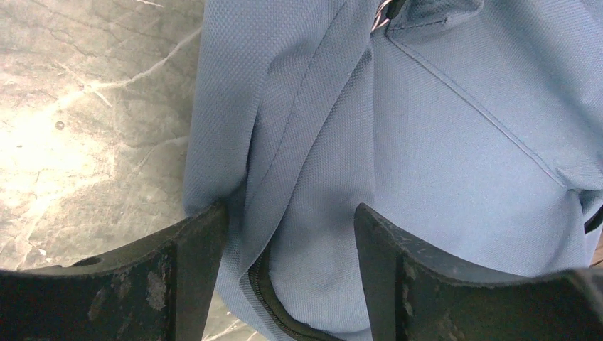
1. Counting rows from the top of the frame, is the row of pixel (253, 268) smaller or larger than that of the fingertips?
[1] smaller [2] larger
2
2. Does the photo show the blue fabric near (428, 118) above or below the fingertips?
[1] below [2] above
2
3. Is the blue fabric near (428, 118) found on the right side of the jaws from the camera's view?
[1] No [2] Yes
2
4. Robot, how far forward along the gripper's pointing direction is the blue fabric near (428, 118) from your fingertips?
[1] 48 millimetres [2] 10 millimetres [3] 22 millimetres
1
